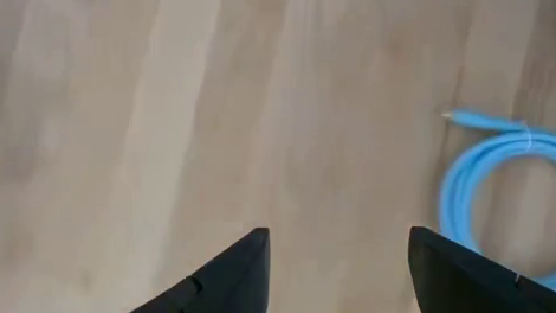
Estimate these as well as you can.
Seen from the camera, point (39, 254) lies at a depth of 30 cm.
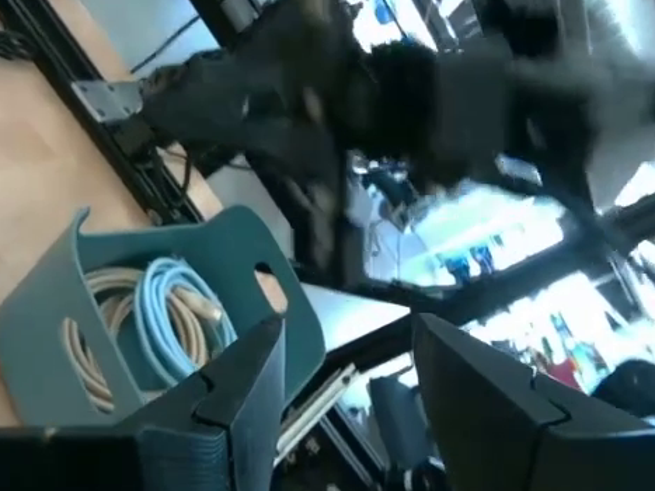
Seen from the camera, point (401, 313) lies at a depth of 55 cm.
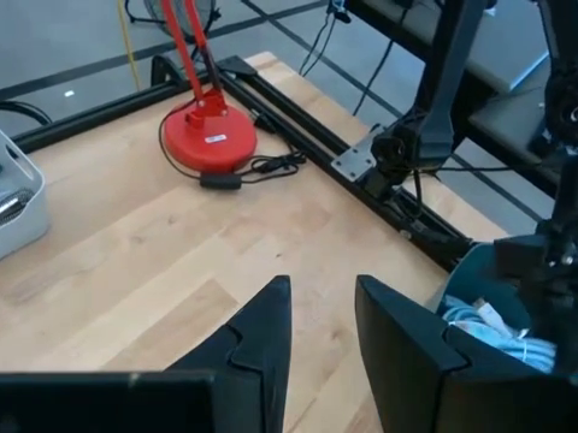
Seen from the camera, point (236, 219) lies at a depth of 56 cm.
